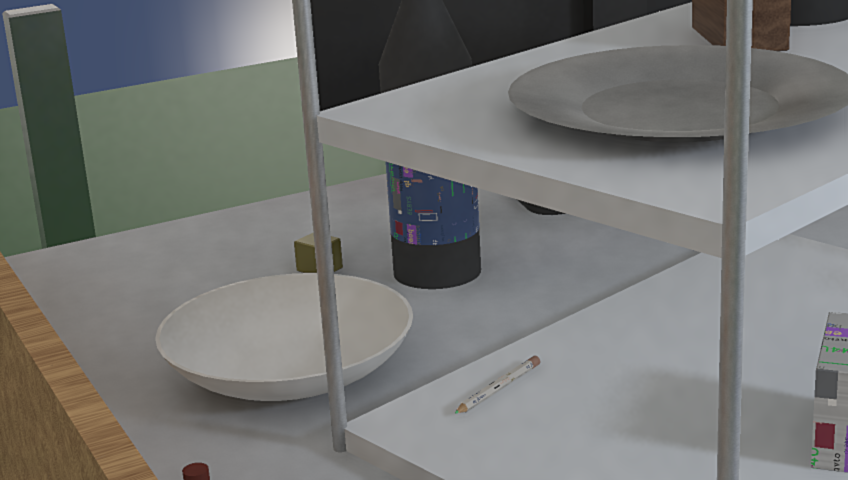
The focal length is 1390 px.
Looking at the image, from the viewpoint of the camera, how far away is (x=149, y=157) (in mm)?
4457

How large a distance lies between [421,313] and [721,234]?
510 millimetres

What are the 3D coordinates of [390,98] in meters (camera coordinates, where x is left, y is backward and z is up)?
(0.021, -0.868, 0.088)

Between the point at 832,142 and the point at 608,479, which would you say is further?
the point at 608,479

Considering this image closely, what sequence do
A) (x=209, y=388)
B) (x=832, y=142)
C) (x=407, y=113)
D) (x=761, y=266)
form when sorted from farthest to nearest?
(x=761, y=266) > (x=209, y=388) > (x=407, y=113) > (x=832, y=142)

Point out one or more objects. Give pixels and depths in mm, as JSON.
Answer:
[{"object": "plate", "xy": [676, 92], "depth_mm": 829}, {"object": "bowl", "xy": [281, 335], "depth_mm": 1088}]

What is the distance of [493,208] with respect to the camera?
4.410 ft

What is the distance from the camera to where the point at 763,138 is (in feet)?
2.460

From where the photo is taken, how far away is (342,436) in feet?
3.019

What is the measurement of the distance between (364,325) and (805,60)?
1.321ft

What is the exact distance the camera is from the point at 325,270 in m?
0.877

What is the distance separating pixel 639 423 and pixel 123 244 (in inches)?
23.54

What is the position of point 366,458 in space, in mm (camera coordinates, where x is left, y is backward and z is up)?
(38, -910, -143)

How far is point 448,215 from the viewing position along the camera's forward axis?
1147 millimetres

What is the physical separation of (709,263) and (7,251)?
9.598ft

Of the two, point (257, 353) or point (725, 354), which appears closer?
point (725, 354)

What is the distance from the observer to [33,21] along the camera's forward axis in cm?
242.7

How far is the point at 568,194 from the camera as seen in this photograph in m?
0.703
